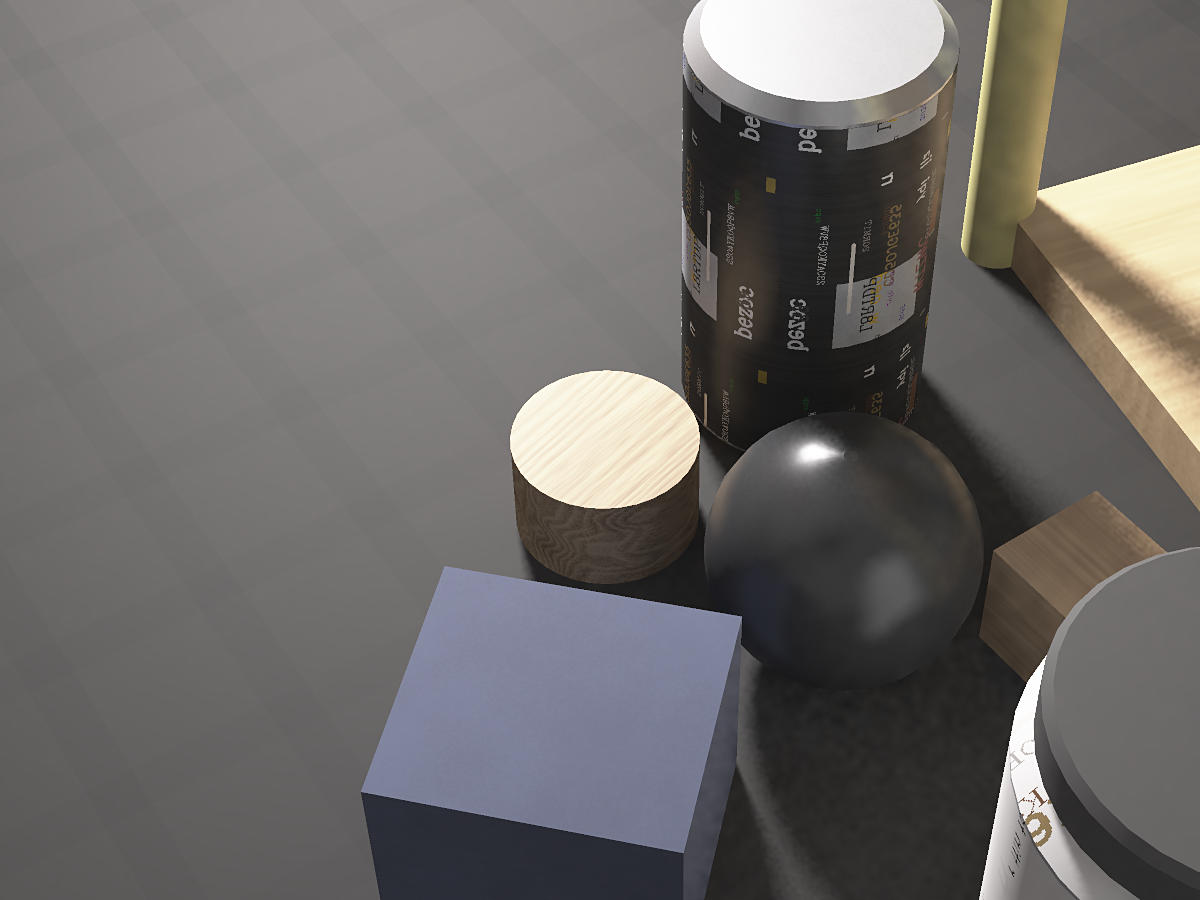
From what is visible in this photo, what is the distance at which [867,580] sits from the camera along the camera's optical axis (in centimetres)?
49.3

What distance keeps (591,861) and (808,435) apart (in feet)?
0.38

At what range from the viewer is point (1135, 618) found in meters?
0.40

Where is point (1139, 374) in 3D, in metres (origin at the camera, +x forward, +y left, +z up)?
(0.587, -0.144, 0.020)

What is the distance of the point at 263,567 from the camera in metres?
0.57

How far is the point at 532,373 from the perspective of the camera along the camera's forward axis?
61.7 centimetres

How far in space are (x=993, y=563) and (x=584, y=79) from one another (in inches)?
9.97

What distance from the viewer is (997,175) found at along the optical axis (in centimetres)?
61.8

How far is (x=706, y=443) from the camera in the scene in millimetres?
597

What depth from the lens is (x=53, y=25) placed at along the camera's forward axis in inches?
28.95

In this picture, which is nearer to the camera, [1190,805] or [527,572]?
[1190,805]

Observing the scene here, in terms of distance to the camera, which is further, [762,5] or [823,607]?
[762,5]

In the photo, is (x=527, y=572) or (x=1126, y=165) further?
(x=1126, y=165)

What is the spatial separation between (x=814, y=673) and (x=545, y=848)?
8.8 centimetres

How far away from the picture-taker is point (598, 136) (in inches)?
27.10

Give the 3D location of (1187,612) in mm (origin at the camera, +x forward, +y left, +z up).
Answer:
(403, -108, -30)

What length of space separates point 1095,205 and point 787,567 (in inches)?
7.72
